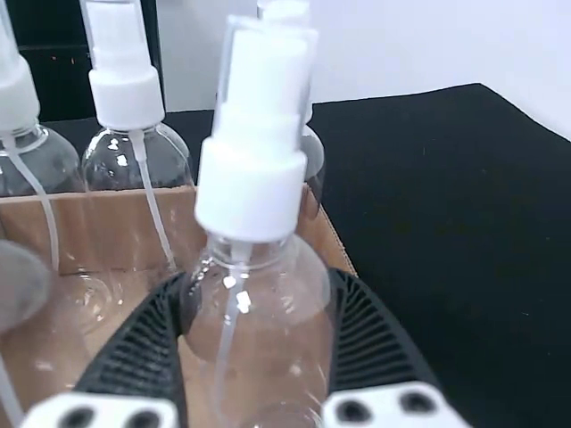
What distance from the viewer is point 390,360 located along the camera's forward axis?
0.291ft

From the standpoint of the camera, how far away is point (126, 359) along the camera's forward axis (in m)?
0.09

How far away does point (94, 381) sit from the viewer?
8.3 cm
